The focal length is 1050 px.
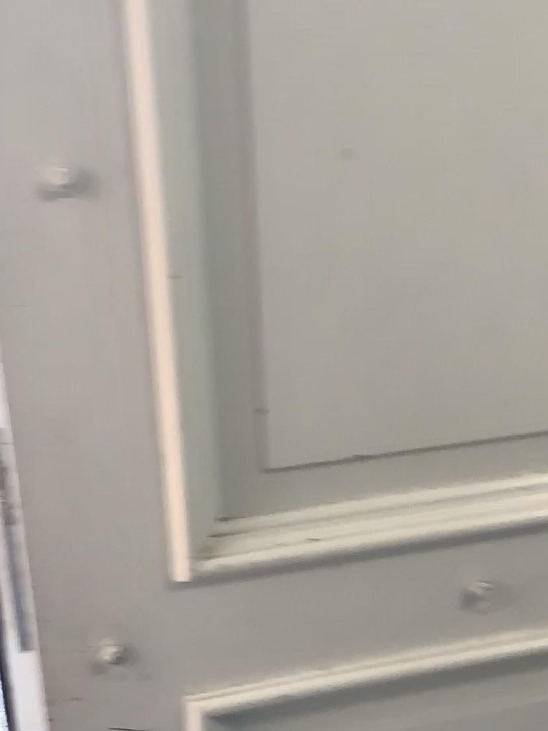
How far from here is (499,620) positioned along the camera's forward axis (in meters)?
1.01

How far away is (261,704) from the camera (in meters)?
0.97

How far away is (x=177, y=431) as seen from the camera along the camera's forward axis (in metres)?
0.86

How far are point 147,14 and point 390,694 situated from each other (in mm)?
663

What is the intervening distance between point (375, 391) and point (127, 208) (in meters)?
0.27

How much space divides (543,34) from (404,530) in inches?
17.2

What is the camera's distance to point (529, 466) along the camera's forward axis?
0.99 meters

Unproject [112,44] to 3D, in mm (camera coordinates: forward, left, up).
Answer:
(772, 117, 232)

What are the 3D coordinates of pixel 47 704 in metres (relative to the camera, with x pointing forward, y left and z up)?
(0.93, 0.20, -0.30)

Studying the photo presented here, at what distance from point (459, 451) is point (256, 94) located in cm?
37

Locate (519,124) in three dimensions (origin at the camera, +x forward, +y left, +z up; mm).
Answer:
(873, -203, 199)

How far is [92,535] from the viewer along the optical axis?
88 centimetres

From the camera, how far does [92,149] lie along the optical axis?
0.79 metres

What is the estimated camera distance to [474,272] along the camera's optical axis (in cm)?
90

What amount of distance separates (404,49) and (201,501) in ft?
1.33

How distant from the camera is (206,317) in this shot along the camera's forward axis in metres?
0.87

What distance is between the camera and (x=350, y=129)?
2.76ft

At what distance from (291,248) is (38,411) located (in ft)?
0.79
